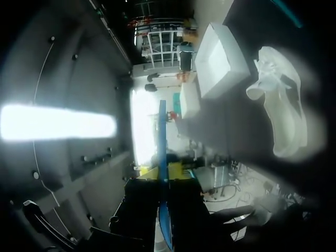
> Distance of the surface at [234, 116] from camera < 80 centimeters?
Yes
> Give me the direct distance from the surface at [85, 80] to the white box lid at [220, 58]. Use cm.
Around 316.3 centimeters
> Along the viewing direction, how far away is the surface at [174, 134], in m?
Around 4.227 meters
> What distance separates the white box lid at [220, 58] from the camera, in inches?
Around 18.4 inches
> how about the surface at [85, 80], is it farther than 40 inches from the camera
Yes
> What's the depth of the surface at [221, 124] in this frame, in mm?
Around 623 millimeters
